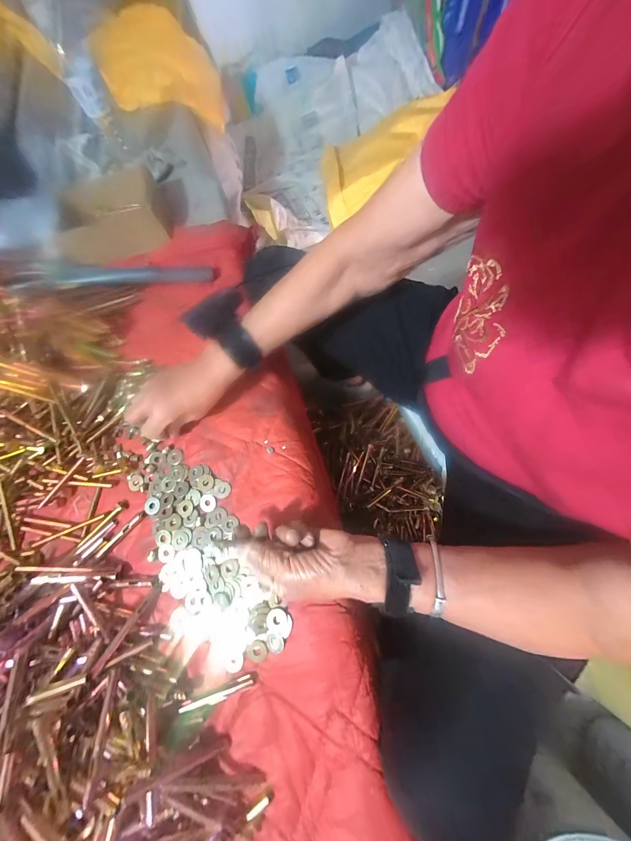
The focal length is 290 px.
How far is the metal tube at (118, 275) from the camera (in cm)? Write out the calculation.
Edge pixels: (42, 275), (216, 275)
Actual span ≈ 28.4 cm
Apparent span = 216 − 42 = 174 px
Depth = focal length × actual span / apparent span = 290 × 28.4 / 174 = 47.3 cm
